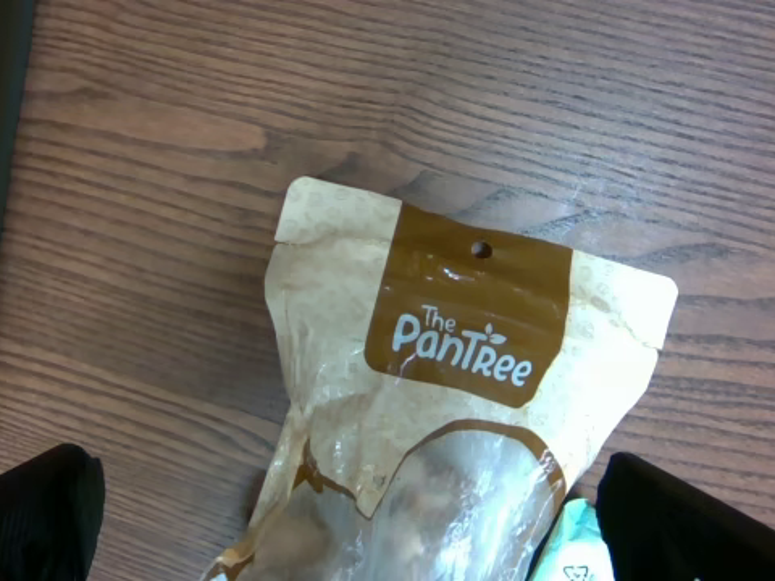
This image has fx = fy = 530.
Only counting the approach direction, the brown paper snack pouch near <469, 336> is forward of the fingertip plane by 0.088 m.
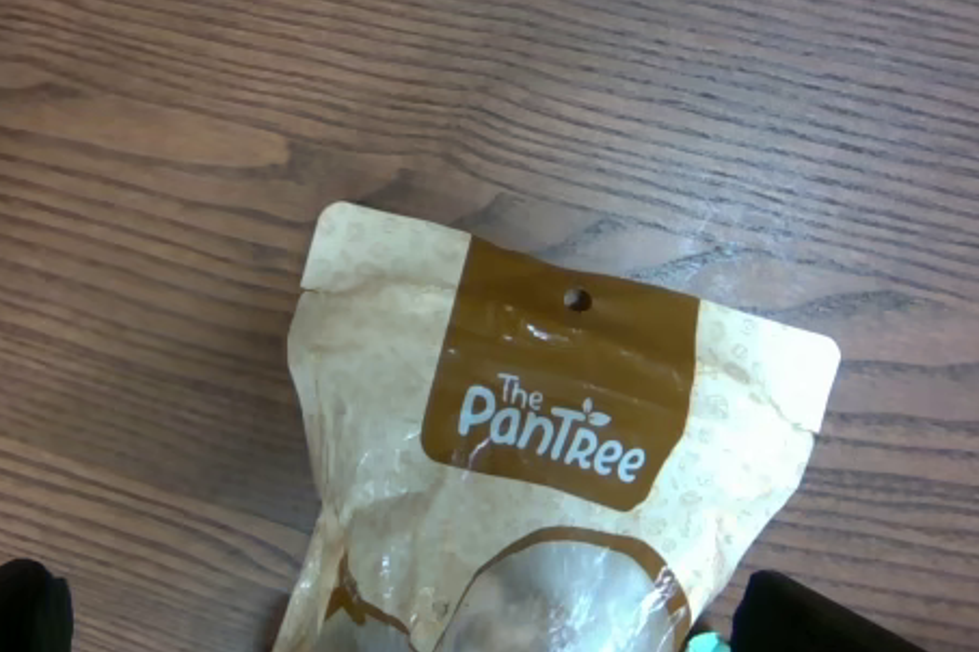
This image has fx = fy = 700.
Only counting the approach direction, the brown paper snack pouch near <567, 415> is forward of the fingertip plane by 0.088 m.
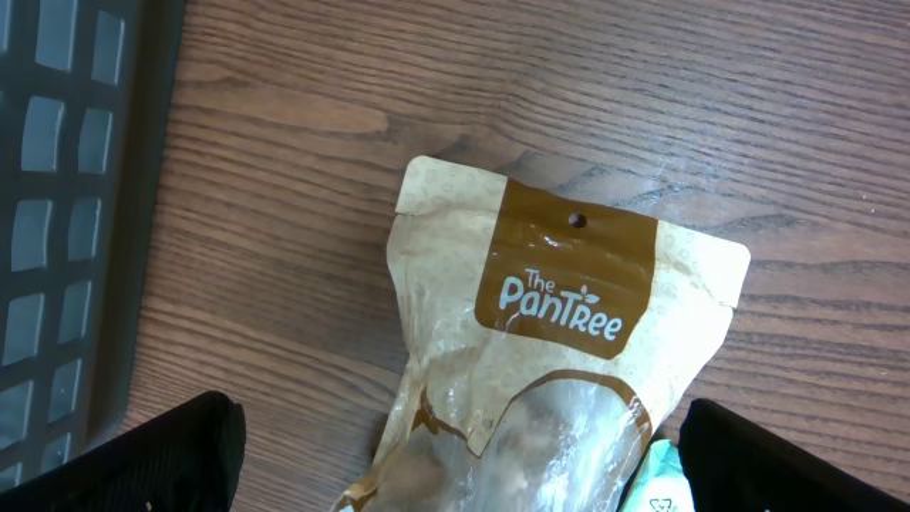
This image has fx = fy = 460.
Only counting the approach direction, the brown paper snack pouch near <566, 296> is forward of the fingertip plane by 0.088 m.
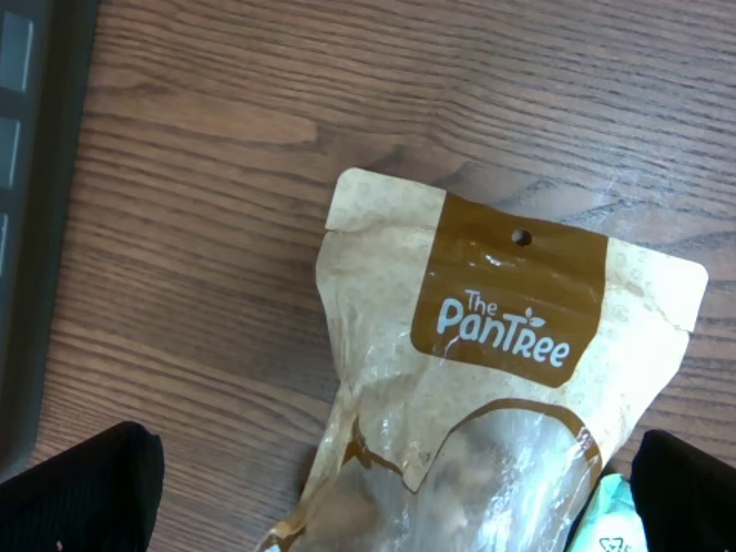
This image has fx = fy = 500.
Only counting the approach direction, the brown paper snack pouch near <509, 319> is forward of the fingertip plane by 0.088 m.
